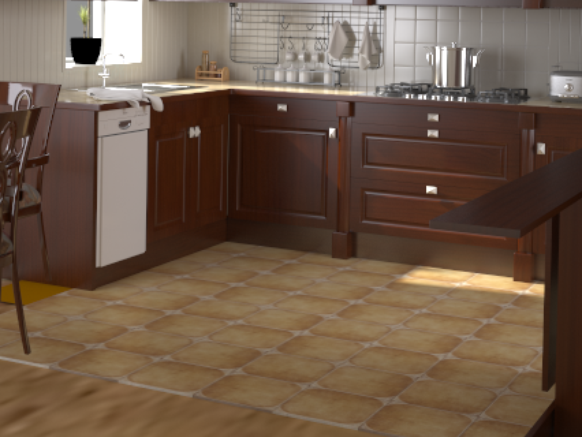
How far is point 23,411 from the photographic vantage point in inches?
150

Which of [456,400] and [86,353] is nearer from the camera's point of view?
[456,400]

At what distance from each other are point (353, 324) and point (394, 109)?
139 centimetres

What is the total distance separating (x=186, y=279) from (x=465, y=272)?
4.38 ft

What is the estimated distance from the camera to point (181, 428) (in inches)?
146

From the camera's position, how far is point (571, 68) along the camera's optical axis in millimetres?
6086

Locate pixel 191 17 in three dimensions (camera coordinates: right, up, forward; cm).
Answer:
(-57, 116, 694)

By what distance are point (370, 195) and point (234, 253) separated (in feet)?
2.44

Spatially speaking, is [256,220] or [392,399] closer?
[392,399]

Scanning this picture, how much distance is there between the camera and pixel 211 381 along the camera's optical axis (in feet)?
13.5

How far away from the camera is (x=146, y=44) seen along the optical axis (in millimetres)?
6568

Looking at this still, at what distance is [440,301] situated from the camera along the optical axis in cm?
532

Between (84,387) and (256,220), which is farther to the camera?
(256,220)

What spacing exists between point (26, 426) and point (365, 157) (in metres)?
2.76

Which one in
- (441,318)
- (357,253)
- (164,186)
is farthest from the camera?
(357,253)

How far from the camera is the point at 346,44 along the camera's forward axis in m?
6.57

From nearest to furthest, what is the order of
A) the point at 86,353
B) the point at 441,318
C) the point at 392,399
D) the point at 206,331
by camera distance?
the point at 392,399 → the point at 86,353 → the point at 206,331 → the point at 441,318

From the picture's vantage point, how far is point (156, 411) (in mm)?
3848

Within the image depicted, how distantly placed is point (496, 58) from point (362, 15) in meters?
0.76

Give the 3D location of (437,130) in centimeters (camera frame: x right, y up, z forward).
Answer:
(70, 42, 582)

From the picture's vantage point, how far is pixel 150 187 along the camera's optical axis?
5.63 metres

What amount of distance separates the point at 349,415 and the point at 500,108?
88.1 inches

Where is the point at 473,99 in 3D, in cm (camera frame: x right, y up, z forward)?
(88, 58, 586)
